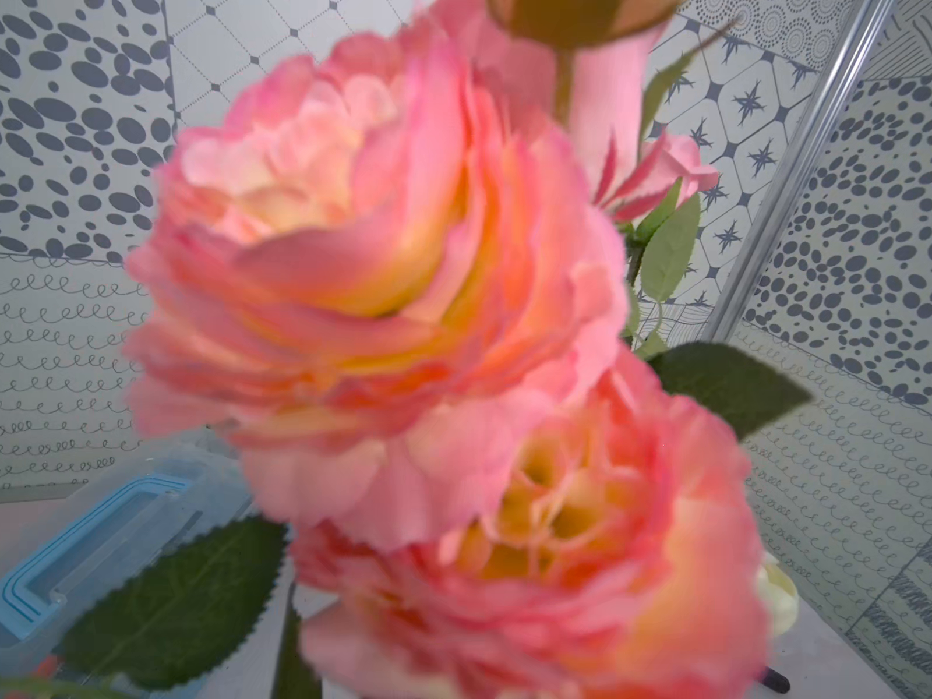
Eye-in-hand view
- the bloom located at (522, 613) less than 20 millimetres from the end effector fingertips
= Nope
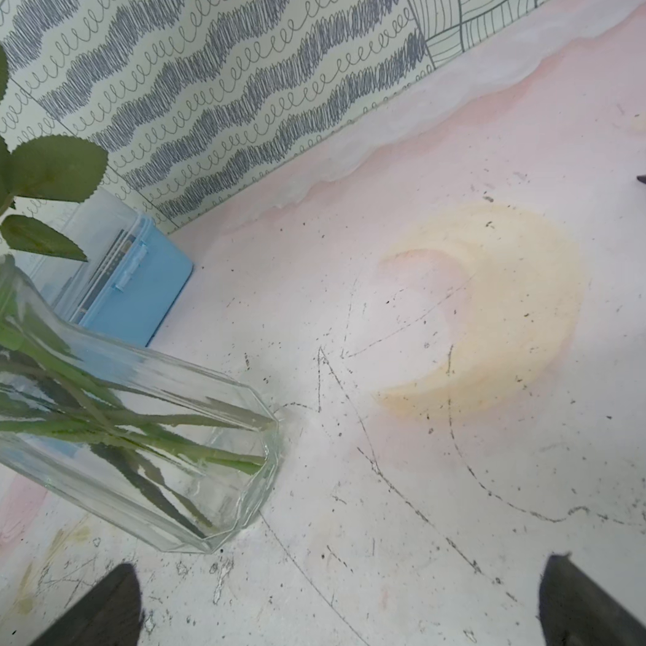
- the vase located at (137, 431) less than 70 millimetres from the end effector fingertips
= Nope
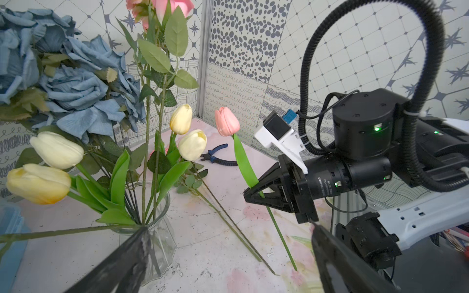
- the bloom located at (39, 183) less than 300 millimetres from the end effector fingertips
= Yep
